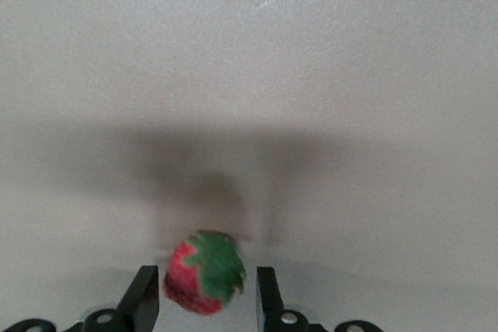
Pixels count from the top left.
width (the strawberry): 3.0 cm
